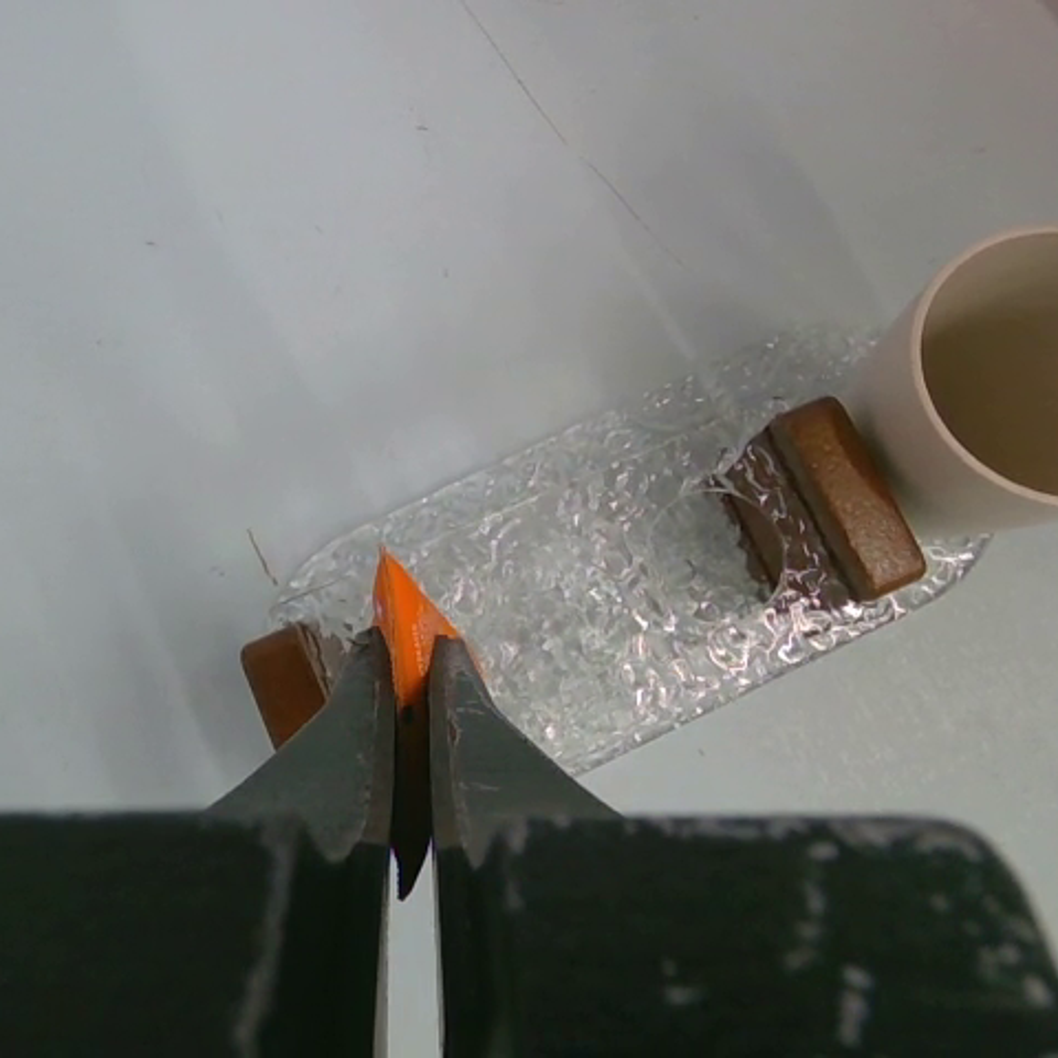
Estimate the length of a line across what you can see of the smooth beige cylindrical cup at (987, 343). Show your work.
Real size ≈ 7.9 cm
Edge pixels: (987, 241), (987, 532)
Size in pixels = 532 - 241 = 291 px
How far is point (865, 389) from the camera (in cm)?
25.4
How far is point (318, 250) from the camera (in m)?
0.357
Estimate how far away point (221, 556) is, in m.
0.334
